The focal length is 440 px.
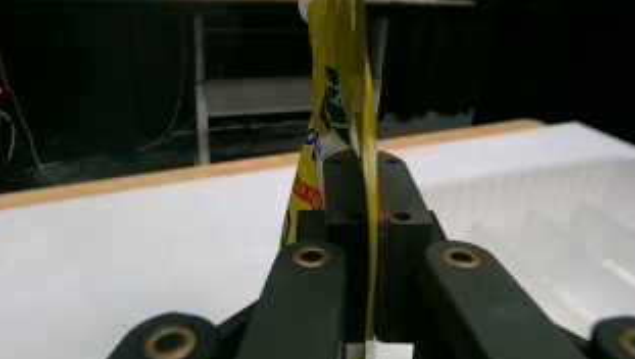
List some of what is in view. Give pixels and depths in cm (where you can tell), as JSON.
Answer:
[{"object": "container", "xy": [599, 223], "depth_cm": 36.0}, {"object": "pouch", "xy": [339, 90]}]

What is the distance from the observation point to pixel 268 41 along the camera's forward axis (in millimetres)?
1833

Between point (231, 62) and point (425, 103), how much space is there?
3.814 feet

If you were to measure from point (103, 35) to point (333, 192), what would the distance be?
4.930ft

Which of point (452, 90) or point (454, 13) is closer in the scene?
point (454, 13)

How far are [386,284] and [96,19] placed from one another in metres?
1.53

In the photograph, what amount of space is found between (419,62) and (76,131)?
166.8 centimetres

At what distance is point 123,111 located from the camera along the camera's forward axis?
1.45 m

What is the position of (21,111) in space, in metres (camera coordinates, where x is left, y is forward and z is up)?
(1.104, 1.618, 0.255)

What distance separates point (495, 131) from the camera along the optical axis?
663mm

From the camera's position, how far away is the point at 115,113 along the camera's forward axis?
147.1 centimetres

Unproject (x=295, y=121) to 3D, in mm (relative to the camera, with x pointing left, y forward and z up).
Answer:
(118, 2321, 308)

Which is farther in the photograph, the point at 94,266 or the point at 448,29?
the point at 448,29

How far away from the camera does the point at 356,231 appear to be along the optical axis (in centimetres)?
8.3

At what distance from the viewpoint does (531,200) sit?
13.30 inches

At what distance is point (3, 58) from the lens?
1.54 m

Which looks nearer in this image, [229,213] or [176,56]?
[229,213]

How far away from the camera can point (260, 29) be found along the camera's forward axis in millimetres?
1823
